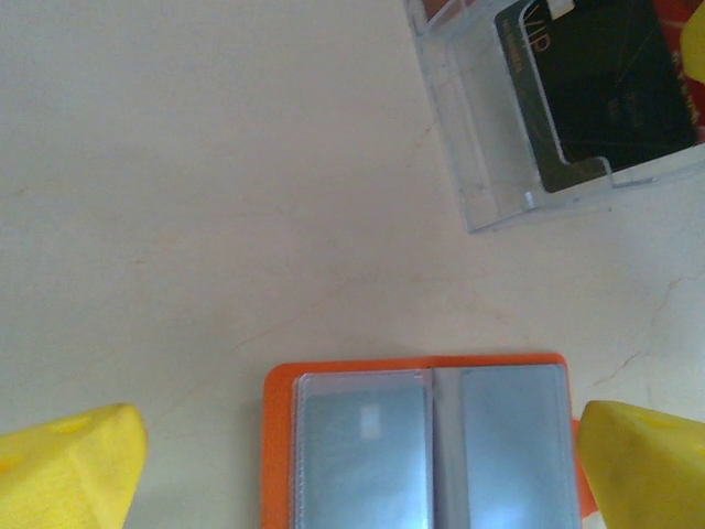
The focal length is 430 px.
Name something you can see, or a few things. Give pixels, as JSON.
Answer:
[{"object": "clear rack", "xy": [485, 187]}]

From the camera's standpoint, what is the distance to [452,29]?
21.5 cm

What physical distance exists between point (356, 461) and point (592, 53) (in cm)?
17.6

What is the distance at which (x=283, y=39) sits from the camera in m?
0.184

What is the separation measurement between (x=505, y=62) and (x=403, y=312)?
0.124 metres

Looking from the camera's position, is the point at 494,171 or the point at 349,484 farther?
the point at 494,171

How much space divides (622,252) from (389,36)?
16.5cm

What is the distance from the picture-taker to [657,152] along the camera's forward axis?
0.158 meters

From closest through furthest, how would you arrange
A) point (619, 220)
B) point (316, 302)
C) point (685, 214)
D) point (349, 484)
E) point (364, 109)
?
point (349, 484)
point (316, 302)
point (364, 109)
point (619, 220)
point (685, 214)

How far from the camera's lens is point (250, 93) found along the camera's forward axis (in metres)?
0.174

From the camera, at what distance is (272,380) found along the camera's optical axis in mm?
148

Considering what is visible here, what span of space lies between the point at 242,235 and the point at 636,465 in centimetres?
13.4

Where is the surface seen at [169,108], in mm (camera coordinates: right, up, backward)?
(-69, 58, -162)

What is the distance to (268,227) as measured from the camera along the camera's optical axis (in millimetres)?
167

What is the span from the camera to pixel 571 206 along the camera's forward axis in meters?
0.223

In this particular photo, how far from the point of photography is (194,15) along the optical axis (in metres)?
0.172

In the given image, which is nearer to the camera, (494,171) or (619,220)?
(494,171)

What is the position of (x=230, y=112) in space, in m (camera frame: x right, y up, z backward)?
(-0.048, 0.059, -0.170)
